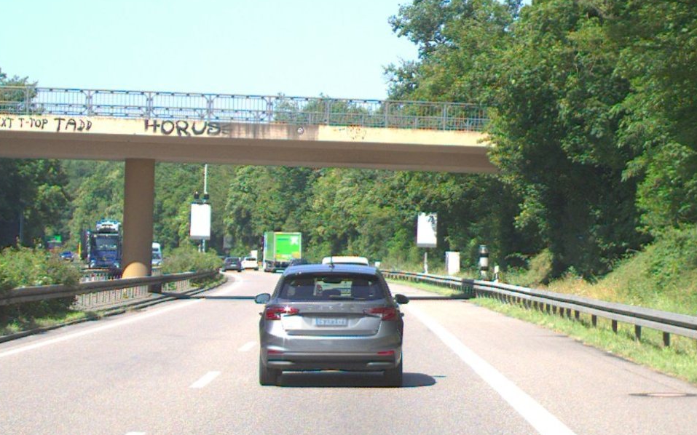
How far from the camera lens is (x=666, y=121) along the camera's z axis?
2838 inches

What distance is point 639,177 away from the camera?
78.9 m

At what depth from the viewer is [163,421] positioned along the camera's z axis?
23.2 meters

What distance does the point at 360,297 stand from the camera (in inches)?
1103

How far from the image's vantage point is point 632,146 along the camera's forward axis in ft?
252

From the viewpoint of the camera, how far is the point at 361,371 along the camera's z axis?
2800cm

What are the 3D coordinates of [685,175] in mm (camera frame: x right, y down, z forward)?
(9218, -1130, 68129)

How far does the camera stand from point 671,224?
71468 mm

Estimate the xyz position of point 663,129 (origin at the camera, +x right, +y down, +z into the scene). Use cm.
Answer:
(929, -256, 7343)

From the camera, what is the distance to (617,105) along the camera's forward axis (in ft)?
242

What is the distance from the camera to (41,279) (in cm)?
5024
